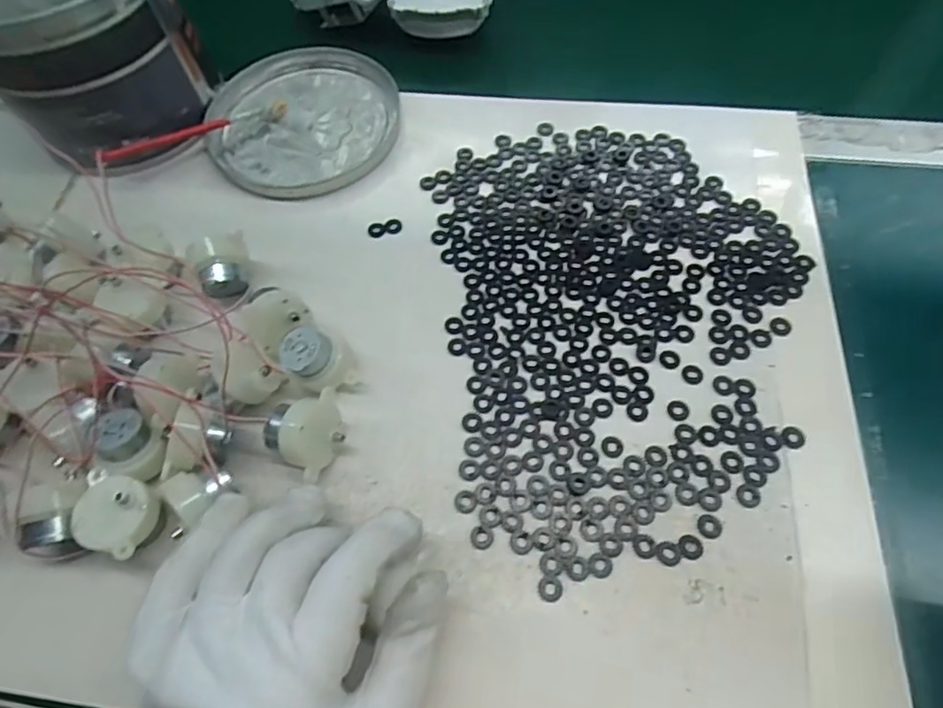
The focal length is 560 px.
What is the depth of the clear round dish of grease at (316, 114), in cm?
39.0
